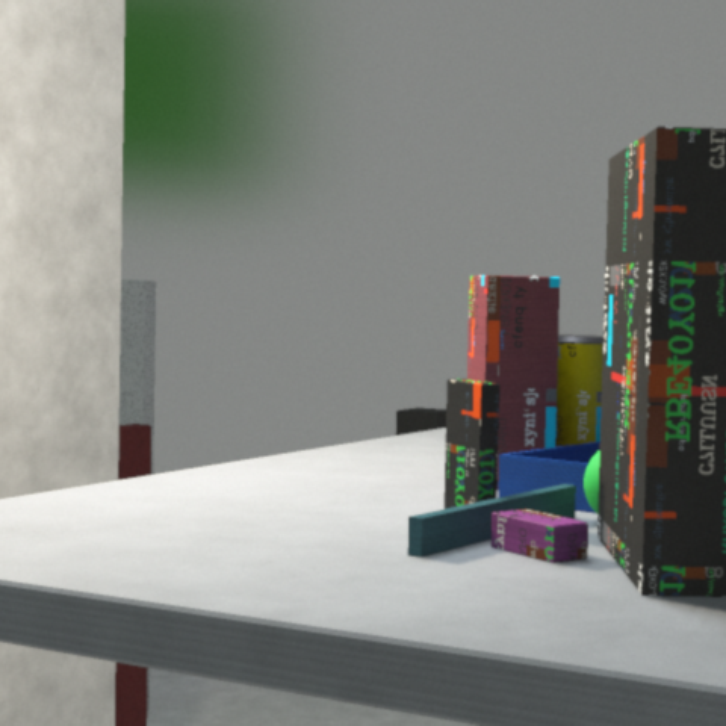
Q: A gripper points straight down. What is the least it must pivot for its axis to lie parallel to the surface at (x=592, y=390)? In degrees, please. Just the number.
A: 0
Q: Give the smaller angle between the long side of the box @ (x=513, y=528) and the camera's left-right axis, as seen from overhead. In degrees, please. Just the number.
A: 57
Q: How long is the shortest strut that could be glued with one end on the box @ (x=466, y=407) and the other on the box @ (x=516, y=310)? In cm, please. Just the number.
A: 13
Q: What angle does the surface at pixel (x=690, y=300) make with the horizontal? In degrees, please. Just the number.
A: 90
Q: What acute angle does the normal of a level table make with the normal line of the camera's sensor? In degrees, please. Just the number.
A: 87
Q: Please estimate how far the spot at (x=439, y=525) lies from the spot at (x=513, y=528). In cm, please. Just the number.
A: 4
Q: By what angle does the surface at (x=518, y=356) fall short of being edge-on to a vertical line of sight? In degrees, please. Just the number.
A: 0
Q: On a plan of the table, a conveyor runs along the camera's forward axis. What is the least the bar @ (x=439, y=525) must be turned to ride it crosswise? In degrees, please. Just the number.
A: 53
